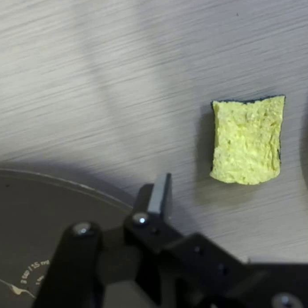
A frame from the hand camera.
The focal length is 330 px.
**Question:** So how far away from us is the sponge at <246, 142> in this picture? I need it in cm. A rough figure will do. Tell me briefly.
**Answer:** From where the picture was taken, the sponge at <246, 142> is about 24 cm away.

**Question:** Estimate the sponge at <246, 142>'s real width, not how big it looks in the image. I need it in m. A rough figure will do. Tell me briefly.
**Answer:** A gripper closing on the sponge at <246, 142> needs an opening of about 0.05 m.

